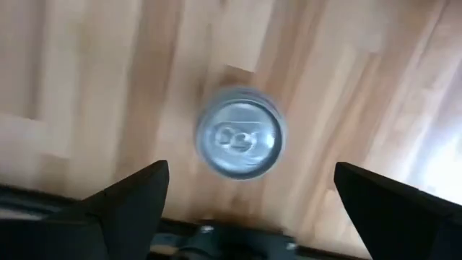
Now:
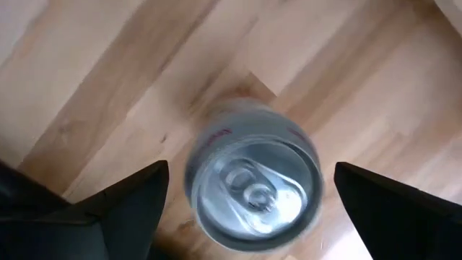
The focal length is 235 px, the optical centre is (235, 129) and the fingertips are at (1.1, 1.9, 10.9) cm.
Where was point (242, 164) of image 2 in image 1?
[221, 126]
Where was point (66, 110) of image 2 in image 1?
[119, 151]
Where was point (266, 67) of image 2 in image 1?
[236, 56]
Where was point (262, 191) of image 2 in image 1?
[242, 135]
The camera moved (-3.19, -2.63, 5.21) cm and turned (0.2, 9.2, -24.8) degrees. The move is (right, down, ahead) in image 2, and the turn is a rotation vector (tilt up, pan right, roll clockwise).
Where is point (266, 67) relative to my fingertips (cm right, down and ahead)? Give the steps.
Match in image 1: (236, 56)
Lens distortion: small
Corrected for the turn = (236, 56) rotated by (-0.2, -9.2, 24.8) degrees = (230, 56)
Parallax in x = 230 - 266 = -36 px
Pixels from centre = 230 - 235 = -5 px
Depth = (focal length · move right - pixels from centre · move ahead) / parallax = (235 · (-3.19) - (-5) · 5.21) / (-36) = (-749.65 - (-26.05)) / (-36) = -723.6 / (-36) = 20.1 cm
Right of the camera = (x - centre x) · depth / focal length = (266 - 235) · 20.1 / 235 = 2.7 cm
Down from the camera = (y - centre y) · depth / focal length = (67 - 129) · 20.1 / 235 = -5.3 cm
From the fingertips = (right, down, depth) - fingertips = (2.7, -5.3, 20.1) - (1.1, 1.9, 10.9) = (1.6, -7.2, 9.2) cm
Would closing now pinch that exact spot? no
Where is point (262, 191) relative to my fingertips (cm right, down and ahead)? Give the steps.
Match in image 1: (242, 135)
Lens distortion: small
Corrected for the turn = (242, 135) rotated by (-0.2, -9.2, 24.8) degrees = (202, 130)
Parallax in y = 130 - 191 = -61 px
Pixels from centre = 130 - 129 = 1 px
Depth = (focal length · move down - pixels from centre · move ahead) / parallax = (235 · (-2.63) - 1 · 5.21) / (-61) = (-618.05 - 5.21) / (-61) = -623.26 / (-61) = 10.2 cm
Right of the camera = (x - centre x) · depth / focal length = (262 - 235) · 10.2 / 235 = 1.2 cm
Down from the camera = (y - centre y) · depth / focal length = (191 - 129) · 10.2 / 235 = 2.7 cm
From the fingertips = (right, down, depth) - fingertips = (1.2, 2.7, 10.2) - (1.1, 1.9, 10.9) = (0.1, 0.8, -0.7) cm
Would closing now pinch that exact spot? yes
